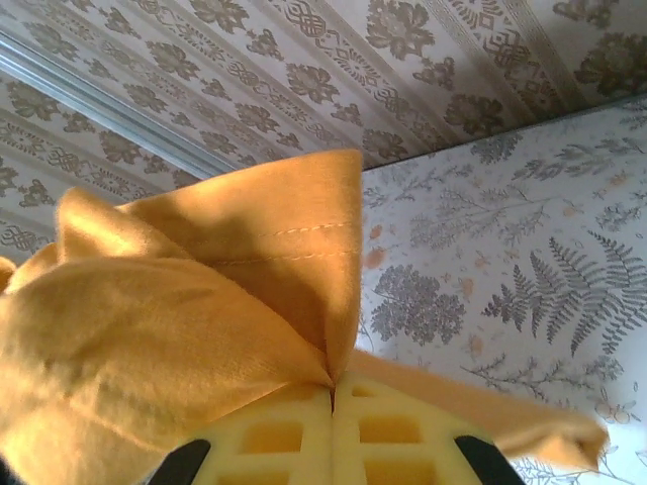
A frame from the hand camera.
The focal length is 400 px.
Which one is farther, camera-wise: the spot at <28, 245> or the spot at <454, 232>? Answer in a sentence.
The spot at <28, 245> is deeper.
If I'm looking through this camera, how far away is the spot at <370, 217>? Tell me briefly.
21.4 inches.
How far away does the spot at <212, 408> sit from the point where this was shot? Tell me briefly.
3.3 inches from the camera.
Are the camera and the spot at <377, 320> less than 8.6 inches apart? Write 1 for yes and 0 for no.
0
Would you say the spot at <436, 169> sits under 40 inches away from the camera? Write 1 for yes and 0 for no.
1
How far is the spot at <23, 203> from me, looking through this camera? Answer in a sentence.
The spot at <23, 203> sits about 23.7 inches away.
